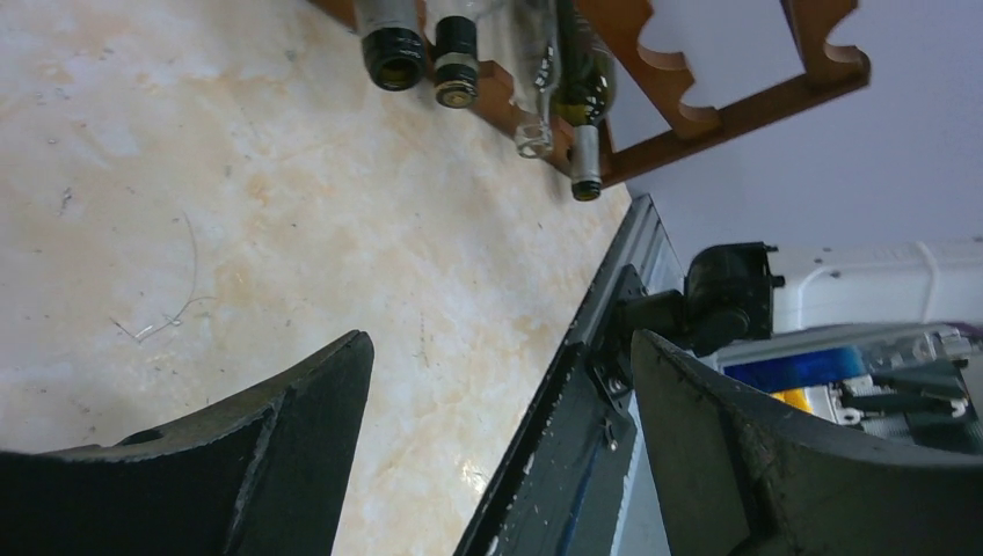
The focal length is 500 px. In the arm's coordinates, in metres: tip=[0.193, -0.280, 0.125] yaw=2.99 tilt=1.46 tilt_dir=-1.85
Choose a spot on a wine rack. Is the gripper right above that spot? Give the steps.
Wine rack: pixel (705, 126)
Going straight down, the gripper lands at: (293, 409)
Gap right in the image: about 0.265 m
Gap up in the image: about 0.294 m
Image right, in the arm's axes = (cos(yaw), sin(yaw)) = (cos(2.99), sin(2.99)) = (-0.989, 0.151)
Image up, in the arm's axes = (-sin(yaw), cos(yaw)) = (-0.151, -0.989)
Move = gap right * image right + gap up * image up = 0.265 * (-0.989, 0.151) + 0.294 * (-0.151, -0.989) = (-0.306, -0.251) m
Target = tip + move = (0.193, -0.280) + (-0.306, -0.251) = (-0.113, -0.531) m
Length of the move = sqrt((-0.306)^2 + (-0.251)^2) = 0.396 m
Lined up (within 0.02 m)? 0.396 >= 0.02, so no
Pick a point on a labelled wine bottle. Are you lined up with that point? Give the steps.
Labelled wine bottle: pixel (456, 34)
Going straight down, the gripper lands at: (293, 409)
Gap right in the image: about 0.030 m
Gap up in the image: about 0.243 m
Image right, in the arm's axes = (cos(yaw), sin(yaw)) = (cos(2.99), sin(2.99)) = (-0.989, 0.151)
Image up, in the arm's axes = (-sin(yaw), cos(yaw)) = (-0.151, -0.989)
Move = gap right * image right + gap up * image up = 0.030 * (-0.989, 0.151) + 0.243 * (-0.151, -0.989) = (-0.066, -0.236) m
Target = tip + move = (0.193, -0.280) + (-0.066, -0.236) = (0.127, -0.516) m
Length of the move = sqrt((-0.066)^2 + (-0.236)^2) = 0.245 m
Lined up (within 0.02 m)? 0.245 >= 0.02, so no
